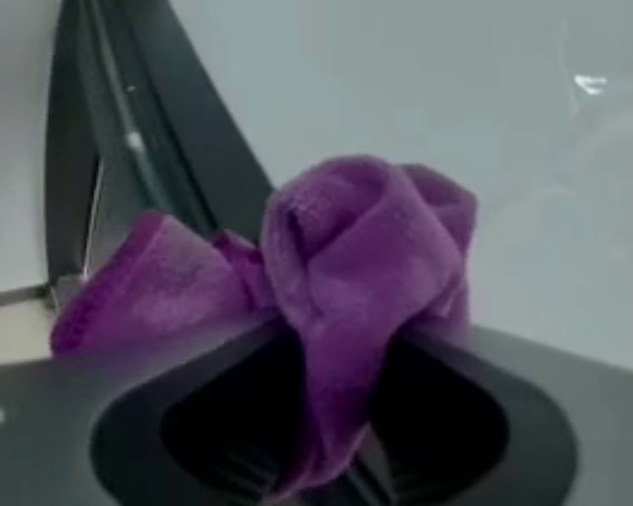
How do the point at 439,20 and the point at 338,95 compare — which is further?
the point at 338,95

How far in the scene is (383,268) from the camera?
0.093 metres

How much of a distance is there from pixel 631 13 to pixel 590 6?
0.058 ft

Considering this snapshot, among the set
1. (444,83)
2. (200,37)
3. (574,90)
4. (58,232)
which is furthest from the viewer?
(58,232)

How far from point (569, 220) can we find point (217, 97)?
287mm

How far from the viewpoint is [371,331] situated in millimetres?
92

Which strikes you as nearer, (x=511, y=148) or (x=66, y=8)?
(x=511, y=148)

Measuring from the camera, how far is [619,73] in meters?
0.106

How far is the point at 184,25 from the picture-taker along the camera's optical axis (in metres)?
0.318

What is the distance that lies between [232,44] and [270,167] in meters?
0.114

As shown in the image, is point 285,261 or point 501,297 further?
point 501,297

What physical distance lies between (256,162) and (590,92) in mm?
240

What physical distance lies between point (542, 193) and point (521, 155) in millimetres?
21

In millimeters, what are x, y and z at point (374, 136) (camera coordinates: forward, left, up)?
(204, -34, 67)

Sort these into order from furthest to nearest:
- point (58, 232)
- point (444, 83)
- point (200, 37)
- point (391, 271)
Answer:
1. point (58, 232)
2. point (200, 37)
3. point (444, 83)
4. point (391, 271)

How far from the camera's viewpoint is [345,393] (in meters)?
0.098

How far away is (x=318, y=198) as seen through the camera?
9.5cm

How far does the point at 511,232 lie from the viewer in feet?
0.546

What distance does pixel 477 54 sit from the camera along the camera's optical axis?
14.5 cm

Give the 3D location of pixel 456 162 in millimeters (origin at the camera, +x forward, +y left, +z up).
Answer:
(174, -72, 43)

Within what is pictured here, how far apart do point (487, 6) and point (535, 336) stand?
0.546ft

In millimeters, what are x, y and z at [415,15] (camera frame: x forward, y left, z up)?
(158, -53, 122)

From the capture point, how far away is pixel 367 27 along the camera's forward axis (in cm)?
18.1
